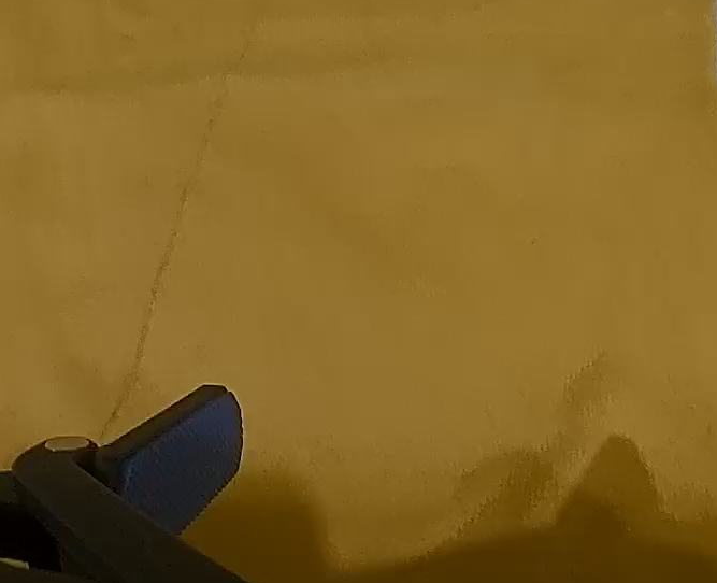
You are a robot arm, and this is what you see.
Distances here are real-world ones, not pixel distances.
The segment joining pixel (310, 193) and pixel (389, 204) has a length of one inch.
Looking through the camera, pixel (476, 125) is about eleven inches away.
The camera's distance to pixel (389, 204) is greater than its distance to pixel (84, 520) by seven inches.
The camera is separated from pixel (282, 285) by ten inches.
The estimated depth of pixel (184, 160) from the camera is eleven inches.
